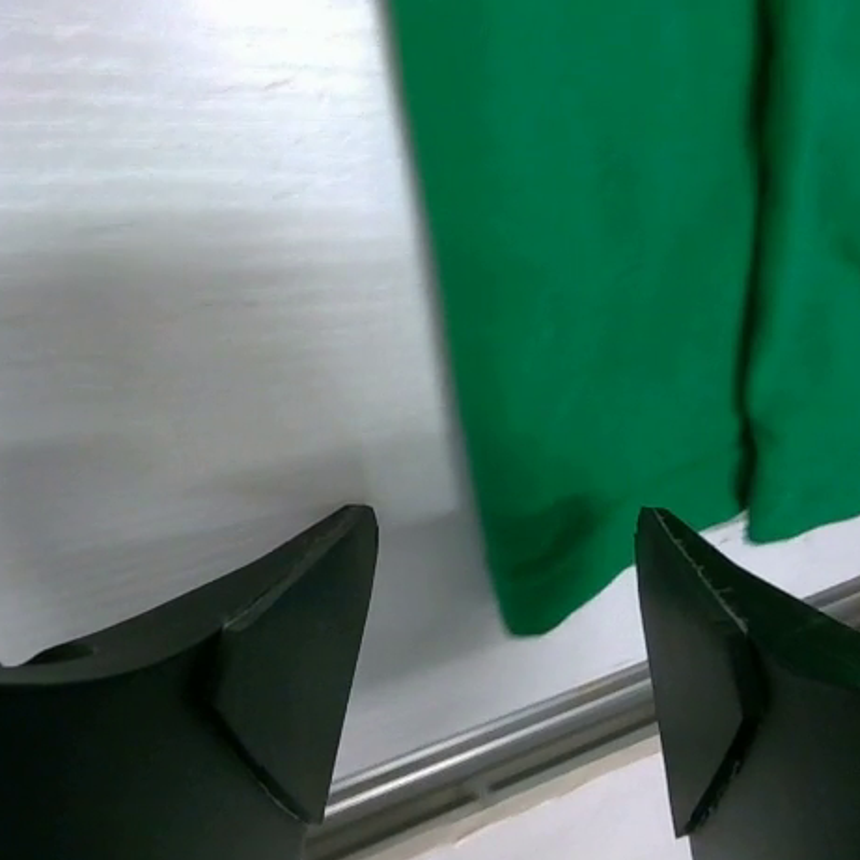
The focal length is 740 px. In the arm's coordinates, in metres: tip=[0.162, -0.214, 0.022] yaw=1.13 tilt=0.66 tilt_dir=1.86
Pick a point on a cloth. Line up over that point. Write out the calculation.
Cloth: pixel (747, 222)
Going straight down, the gripper lands at: (471, 493)
Gap right in the picture ≈ 0.070 m
Gap up in the picture ≈ 0.051 m
Picture right, in the arm's axes = (cos(yaw), sin(yaw)) = (cos(1.13), sin(1.13)) = (0.427, 0.904)
Picture up, in the arm's axes = (-sin(yaw), cos(yaw)) = (-0.904, 0.427)
Move = gap right × picture right + gap up × picture up = 0.070 × (0.427, 0.904) + 0.051 × (-0.904, 0.427) = (-0.016, 0.085) m
Goal = tip + move = (0.162, -0.214) + (-0.016, 0.085) = (0.146, -0.129) m
Length of the move = √((-0.016)² + 0.085²) = 0.086 m
Already lined up (within 0.02 m)? 0.086 ≥ 0.02, so no
